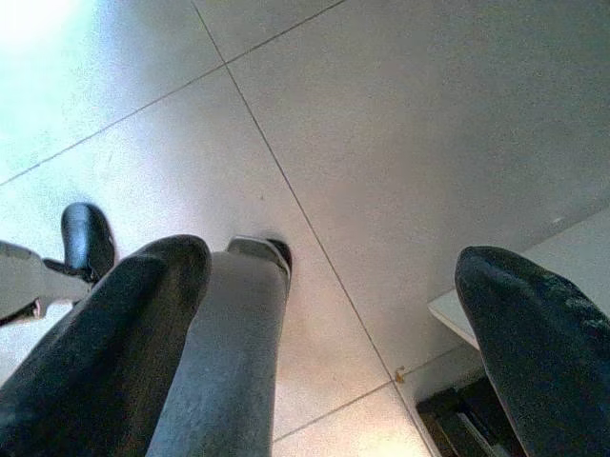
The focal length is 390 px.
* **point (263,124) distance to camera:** 59.6 cm
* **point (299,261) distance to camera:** 60.7 cm
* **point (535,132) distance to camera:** 60.5 cm
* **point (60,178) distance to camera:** 59.9 cm
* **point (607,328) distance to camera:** 6.1 cm
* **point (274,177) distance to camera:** 59.9 cm
